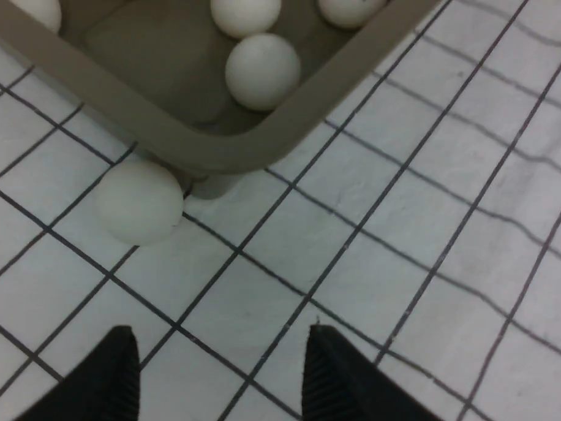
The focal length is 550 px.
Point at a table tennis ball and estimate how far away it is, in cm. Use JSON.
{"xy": [262, 65], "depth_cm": 28.2}
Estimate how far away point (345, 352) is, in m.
0.10
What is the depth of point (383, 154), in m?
0.30
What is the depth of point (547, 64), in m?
0.34
